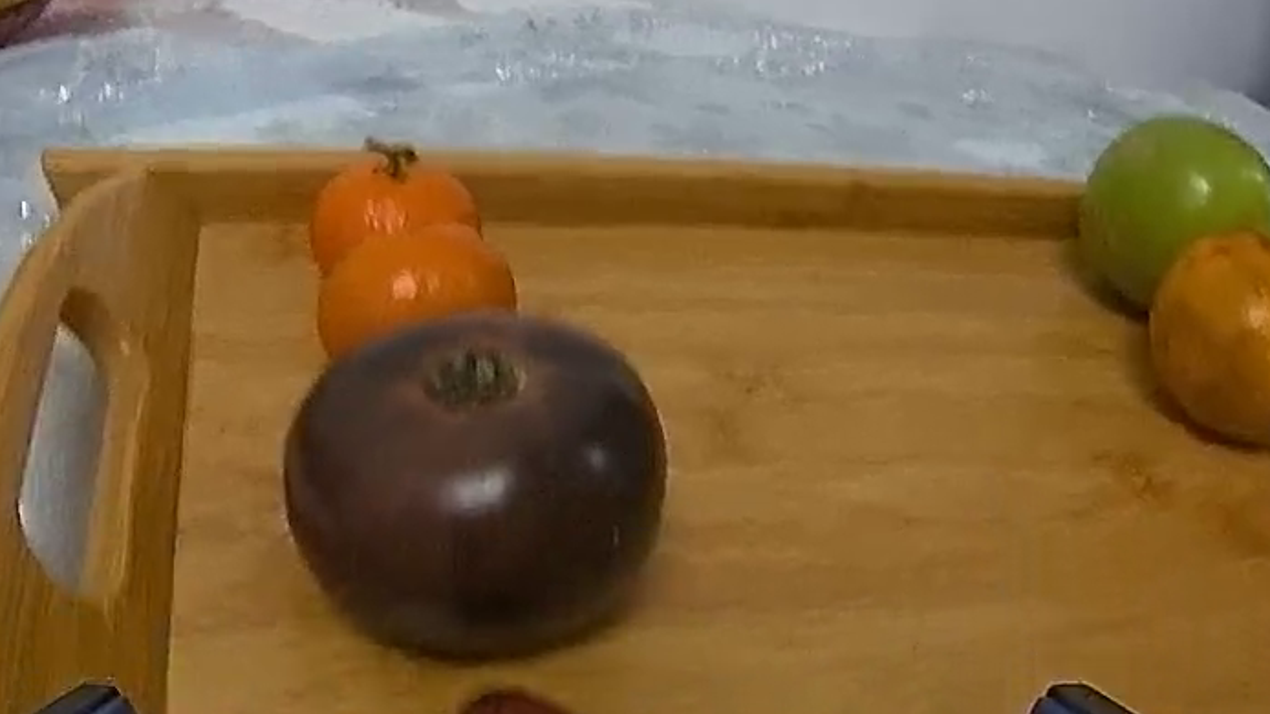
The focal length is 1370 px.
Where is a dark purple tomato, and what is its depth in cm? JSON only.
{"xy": [476, 487], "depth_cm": 21.0}
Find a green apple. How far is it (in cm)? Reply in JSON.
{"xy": [1183, 202], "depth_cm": 33.9}
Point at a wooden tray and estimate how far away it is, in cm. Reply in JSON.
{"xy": [875, 658], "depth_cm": 24.2}
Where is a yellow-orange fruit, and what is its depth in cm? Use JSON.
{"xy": [1247, 337], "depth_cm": 29.6}
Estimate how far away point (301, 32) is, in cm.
54.4
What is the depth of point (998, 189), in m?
0.392
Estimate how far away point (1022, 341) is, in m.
0.346
